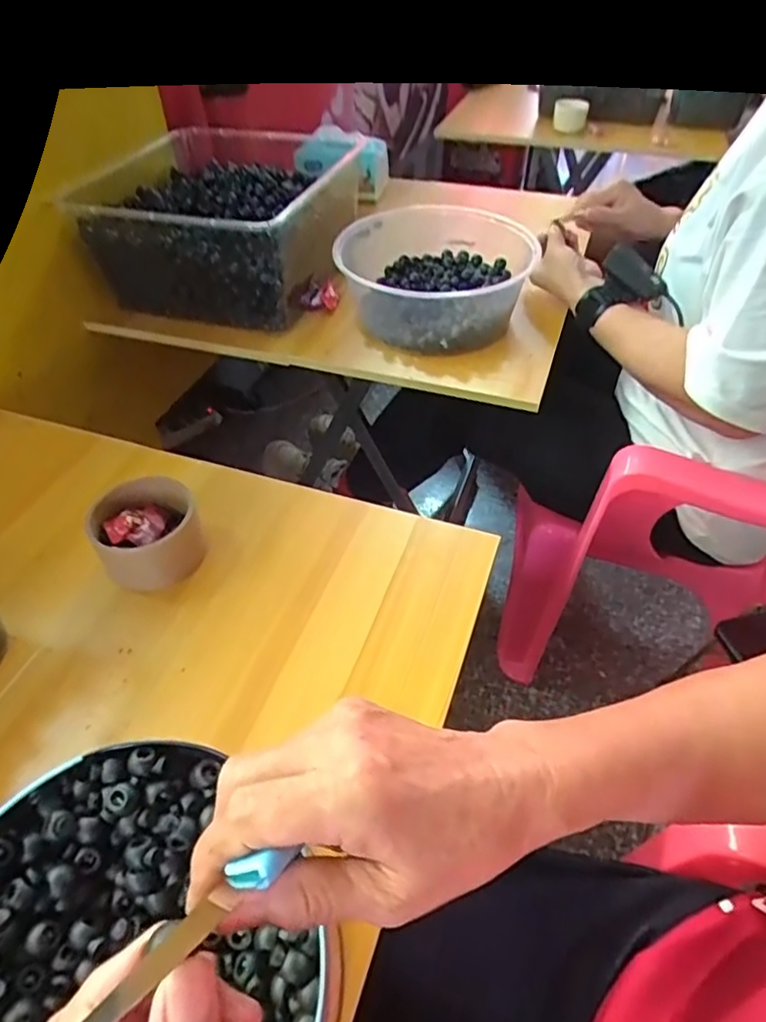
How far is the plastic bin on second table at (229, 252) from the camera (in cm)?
81.9
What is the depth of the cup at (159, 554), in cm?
49.8
